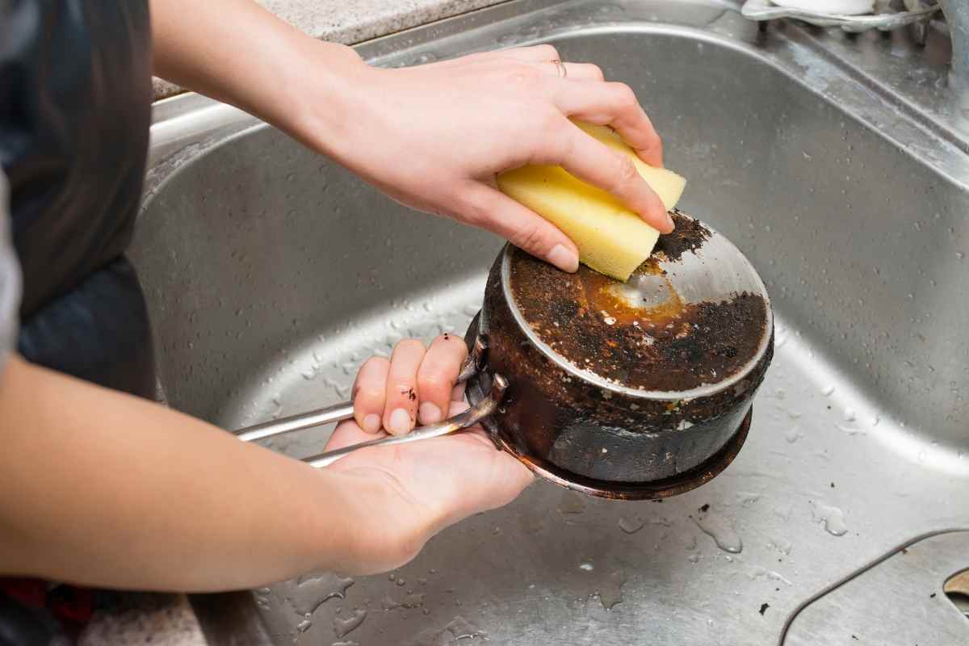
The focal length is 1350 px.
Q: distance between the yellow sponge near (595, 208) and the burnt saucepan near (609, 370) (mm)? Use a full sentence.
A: Measured point to point, the yellow sponge near (595, 208) and the burnt saucepan near (609, 370) are 86 mm apart.
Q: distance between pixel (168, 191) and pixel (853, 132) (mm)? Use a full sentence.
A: Measured point to point, pixel (168, 191) and pixel (853, 132) are 415 mm apart.
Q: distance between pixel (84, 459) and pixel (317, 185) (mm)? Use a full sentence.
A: Measured point to point, pixel (84, 459) and pixel (317, 185) are 415 mm apart.
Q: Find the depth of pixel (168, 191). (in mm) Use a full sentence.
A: Along the camera's viewing axis, pixel (168, 191) is 760 mm out.
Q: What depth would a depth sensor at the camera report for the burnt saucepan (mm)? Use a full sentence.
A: Judging by eye, the burnt saucepan is 621 mm from the camera.
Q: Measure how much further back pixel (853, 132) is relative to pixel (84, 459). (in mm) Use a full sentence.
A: The additional distance from the camera to pixel (853, 132), beyond pixel (84, 459), is 393 mm.
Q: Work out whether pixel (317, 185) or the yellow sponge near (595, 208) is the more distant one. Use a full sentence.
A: Of pixel (317, 185) and the yellow sponge near (595, 208), the one farther from the camera is pixel (317, 185).
